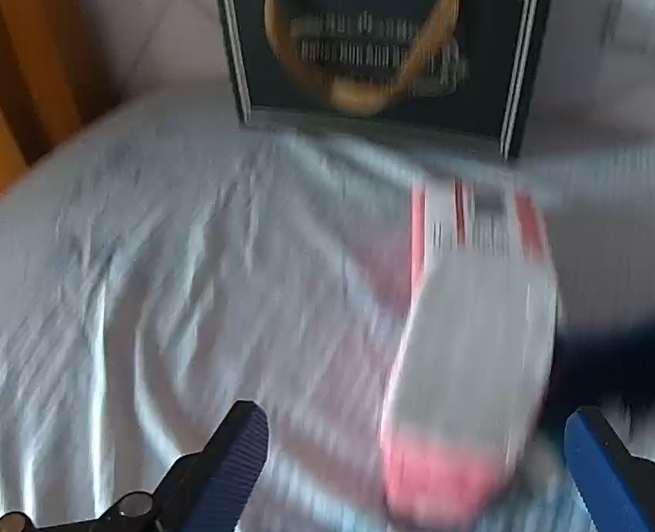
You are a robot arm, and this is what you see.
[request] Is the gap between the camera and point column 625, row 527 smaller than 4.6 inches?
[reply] yes
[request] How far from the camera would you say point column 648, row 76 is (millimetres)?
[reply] About 344 millimetres from the camera.
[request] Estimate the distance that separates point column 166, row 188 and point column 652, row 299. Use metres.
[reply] About 0.389 metres.
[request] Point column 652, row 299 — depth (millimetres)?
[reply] Maybe 265 millimetres.
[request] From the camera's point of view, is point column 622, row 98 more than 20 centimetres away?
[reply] yes
